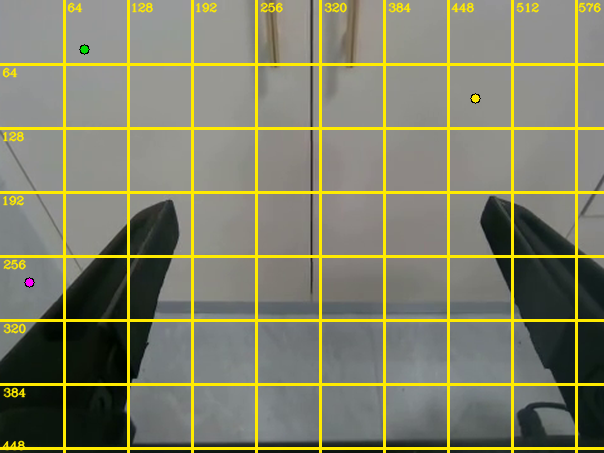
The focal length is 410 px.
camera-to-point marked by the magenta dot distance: 59.9 cm.
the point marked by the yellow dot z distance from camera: 47.3 cm.
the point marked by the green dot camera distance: 42.8 cm.
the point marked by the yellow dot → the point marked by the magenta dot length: 65.3 cm.
